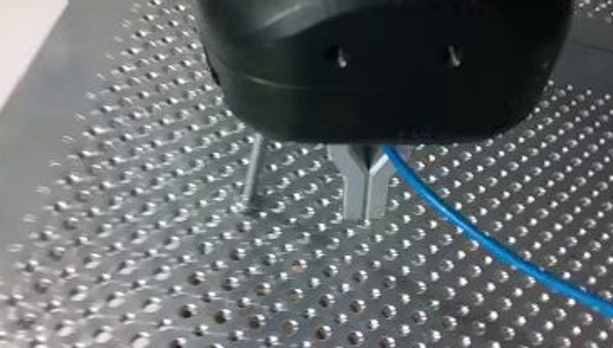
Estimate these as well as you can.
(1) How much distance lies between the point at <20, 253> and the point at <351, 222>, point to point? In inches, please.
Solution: I get 7.9 in.
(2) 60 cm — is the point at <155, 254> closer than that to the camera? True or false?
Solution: True.
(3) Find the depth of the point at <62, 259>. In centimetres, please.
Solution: The camera is 30.1 cm from the point at <62, 259>.
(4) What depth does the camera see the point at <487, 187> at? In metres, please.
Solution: Estimated at 0.388 m.
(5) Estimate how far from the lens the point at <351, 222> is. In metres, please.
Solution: It's roughly 0.349 m from the lens.
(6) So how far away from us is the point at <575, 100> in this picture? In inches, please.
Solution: 18.4 in or so.
